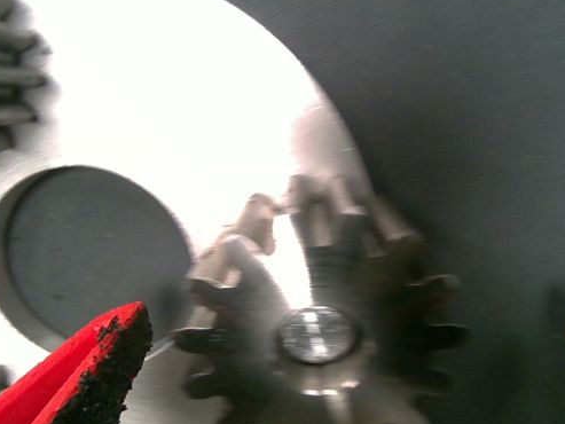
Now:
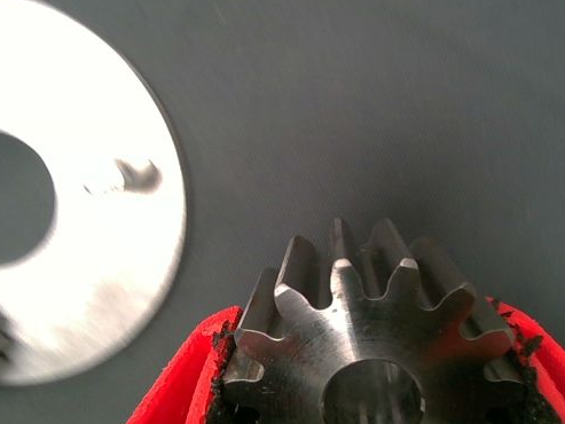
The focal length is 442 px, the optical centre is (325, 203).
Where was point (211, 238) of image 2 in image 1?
hidden
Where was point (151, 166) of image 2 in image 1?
hidden
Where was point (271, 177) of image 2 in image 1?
[496, 258]
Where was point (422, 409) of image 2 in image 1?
on the gripper
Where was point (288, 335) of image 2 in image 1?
on the gripper
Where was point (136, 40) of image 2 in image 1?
[331, 52]
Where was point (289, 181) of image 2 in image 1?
[520, 265]
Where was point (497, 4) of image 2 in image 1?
out of view
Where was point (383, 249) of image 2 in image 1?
on the gripper
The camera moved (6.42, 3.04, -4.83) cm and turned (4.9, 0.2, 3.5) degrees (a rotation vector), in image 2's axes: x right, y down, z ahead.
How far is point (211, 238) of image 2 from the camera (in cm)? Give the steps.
Same point in image 1: hidden, so can't triangulate
Estimated depth ≈ 16.1 cm
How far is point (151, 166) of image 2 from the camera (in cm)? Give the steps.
Same point in image 1: hidden, so can't triangulate
Estimated depth ≈ 15.1 cm
